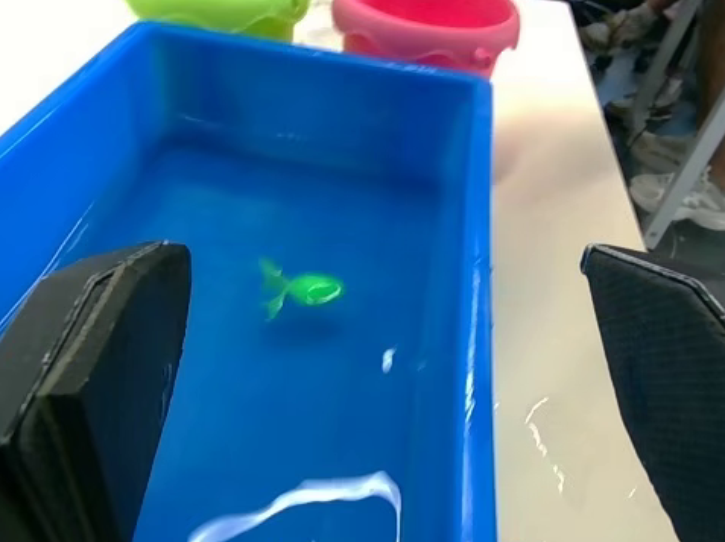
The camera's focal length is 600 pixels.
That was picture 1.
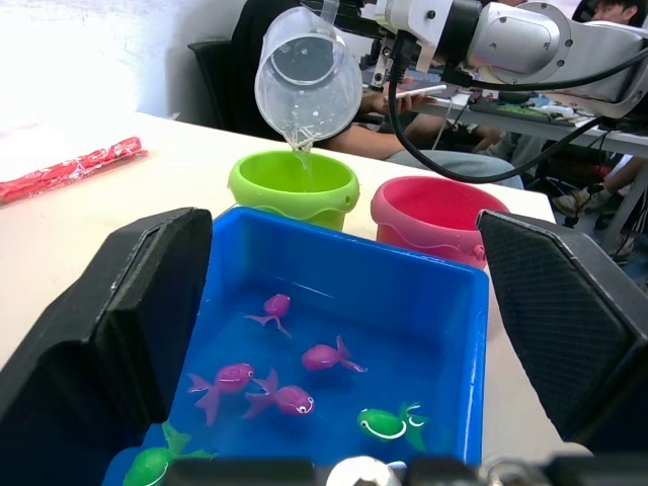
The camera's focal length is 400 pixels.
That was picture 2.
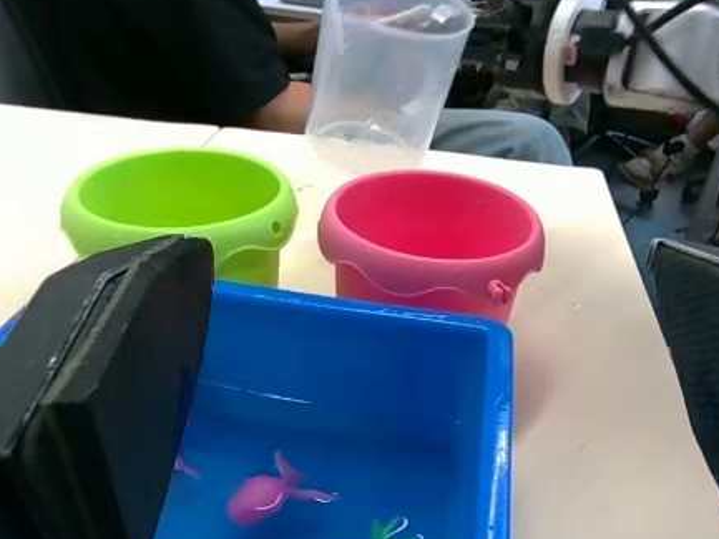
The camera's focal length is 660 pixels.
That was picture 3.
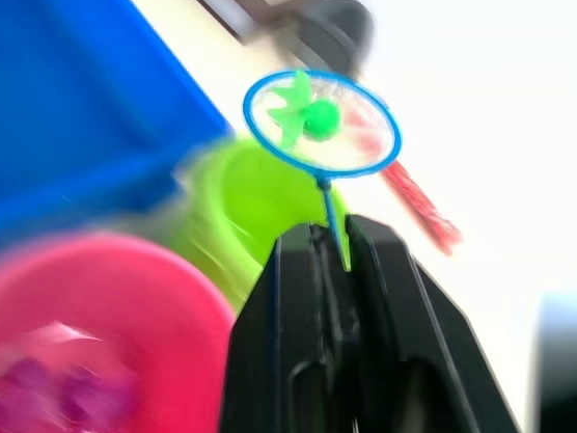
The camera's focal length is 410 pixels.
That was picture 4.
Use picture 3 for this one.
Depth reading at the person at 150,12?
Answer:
About 85 cm
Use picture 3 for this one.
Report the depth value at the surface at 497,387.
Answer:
About 23 cm
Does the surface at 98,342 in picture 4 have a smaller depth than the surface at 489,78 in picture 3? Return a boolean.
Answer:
True
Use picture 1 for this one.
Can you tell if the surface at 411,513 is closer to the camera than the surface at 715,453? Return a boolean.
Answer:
False
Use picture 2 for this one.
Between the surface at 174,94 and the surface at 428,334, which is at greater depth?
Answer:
The surface at 174,94
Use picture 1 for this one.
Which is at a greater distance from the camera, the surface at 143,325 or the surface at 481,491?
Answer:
The surface at 481,491
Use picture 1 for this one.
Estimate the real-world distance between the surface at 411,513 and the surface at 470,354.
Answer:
About 6 cm
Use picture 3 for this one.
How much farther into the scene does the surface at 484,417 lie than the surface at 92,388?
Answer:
About 16 cm
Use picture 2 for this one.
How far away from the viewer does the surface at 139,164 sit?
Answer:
About 57 cm
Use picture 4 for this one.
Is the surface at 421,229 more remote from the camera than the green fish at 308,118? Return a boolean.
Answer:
True
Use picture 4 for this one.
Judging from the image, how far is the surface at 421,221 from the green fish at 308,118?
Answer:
About 30 cm
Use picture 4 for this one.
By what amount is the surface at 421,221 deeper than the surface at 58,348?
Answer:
About 25 cm
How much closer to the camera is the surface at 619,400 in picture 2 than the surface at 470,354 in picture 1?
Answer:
11 cm
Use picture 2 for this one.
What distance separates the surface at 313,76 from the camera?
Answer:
About 33 cm
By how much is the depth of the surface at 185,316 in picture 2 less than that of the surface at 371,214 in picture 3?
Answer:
28 cm
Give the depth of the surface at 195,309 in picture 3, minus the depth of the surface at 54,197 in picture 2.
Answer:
-38 cm
